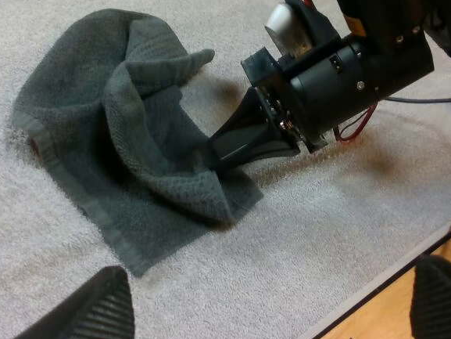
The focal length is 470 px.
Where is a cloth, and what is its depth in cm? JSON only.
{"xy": [112, 134], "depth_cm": 39.1}
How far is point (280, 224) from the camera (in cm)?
42.2
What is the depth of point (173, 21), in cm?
52.3
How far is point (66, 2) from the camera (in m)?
0.49
